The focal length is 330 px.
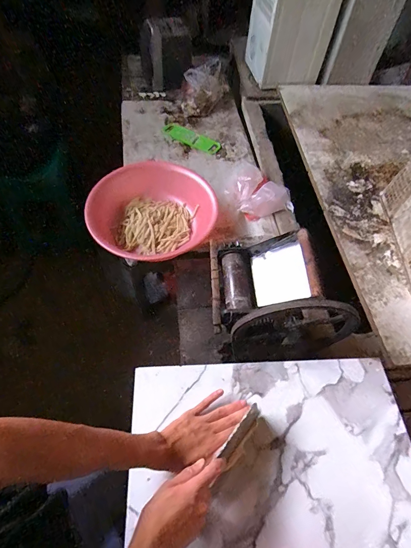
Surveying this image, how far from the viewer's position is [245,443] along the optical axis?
22.13 inches

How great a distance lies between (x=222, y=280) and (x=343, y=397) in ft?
1.126

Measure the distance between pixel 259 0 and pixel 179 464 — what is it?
1863mm

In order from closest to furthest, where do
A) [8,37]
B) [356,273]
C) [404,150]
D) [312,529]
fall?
[8,37] < [312,529] < [356,273] < [404,150]

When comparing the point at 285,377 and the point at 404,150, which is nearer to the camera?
the point at 285,377

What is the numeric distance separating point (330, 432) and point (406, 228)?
2.659 feet

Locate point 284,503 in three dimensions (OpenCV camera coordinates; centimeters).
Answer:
(12.7, 36.8, 52.2)

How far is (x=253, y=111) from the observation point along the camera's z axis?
1.623m

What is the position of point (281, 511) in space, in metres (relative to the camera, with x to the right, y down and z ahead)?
(0.121, 0.376, 0.516)

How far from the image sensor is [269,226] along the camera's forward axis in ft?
3.971

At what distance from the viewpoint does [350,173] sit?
1335mm

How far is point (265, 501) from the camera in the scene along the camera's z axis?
0.521 metres

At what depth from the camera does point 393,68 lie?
5.562ft

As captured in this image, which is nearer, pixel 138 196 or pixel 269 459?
pixel 269 459

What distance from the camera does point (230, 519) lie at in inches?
19.78

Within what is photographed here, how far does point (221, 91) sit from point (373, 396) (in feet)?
5.028

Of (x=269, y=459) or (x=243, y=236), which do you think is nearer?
(x=269, y=459)

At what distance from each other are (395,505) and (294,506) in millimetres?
167

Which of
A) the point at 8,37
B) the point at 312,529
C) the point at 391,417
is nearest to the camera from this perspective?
the point at 8,37

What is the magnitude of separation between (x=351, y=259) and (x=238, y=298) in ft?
1.823

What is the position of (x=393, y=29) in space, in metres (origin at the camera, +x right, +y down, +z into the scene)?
(0.894, -1.162, 1.548)

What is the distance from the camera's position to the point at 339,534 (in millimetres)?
505

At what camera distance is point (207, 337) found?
90.7cm
